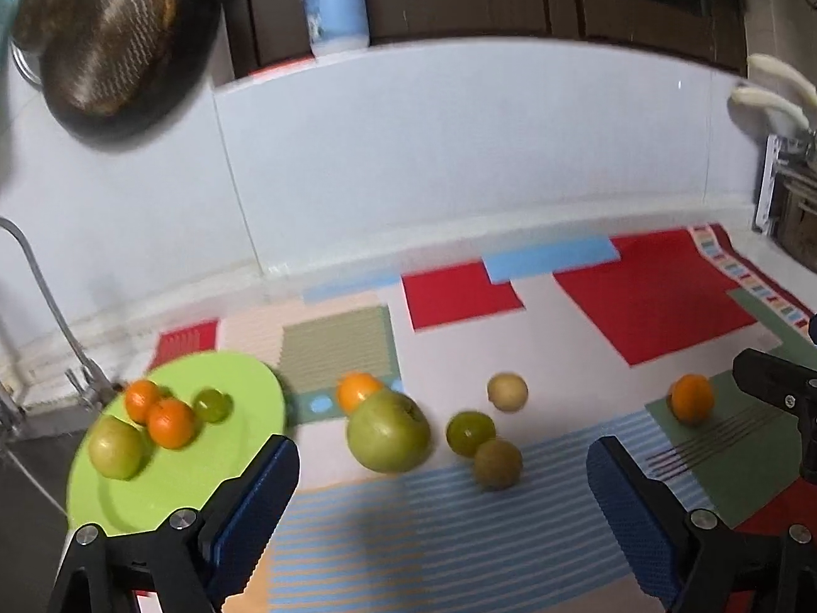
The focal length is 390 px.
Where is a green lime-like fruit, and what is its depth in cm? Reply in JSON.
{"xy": [469, 429], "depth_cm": 22.0}
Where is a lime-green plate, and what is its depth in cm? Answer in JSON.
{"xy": [182, 477], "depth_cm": 22.1}
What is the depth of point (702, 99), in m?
0.355
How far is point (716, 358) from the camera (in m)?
0.265
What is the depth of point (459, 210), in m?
0.396
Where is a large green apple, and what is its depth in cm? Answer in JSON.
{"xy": [389, 429], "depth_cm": 20.4}
